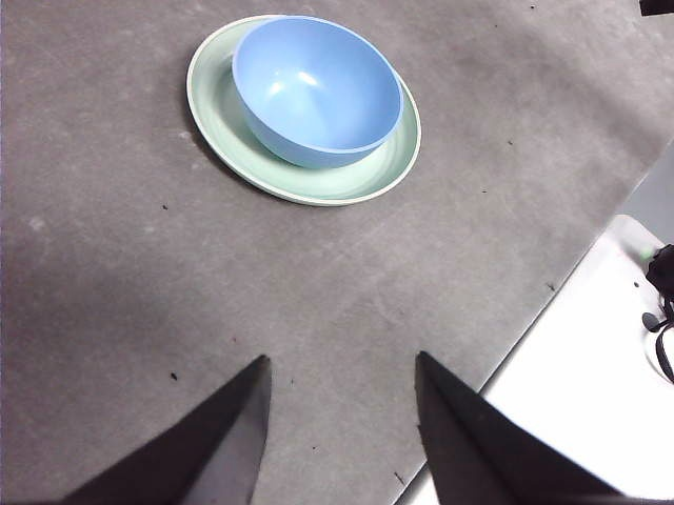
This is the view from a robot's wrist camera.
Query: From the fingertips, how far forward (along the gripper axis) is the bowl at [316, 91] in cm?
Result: 35.6 cm
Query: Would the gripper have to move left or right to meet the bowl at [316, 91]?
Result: left
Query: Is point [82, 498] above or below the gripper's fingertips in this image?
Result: below
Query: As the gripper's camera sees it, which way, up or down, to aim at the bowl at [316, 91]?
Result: up
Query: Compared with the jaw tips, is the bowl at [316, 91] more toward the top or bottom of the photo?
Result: top
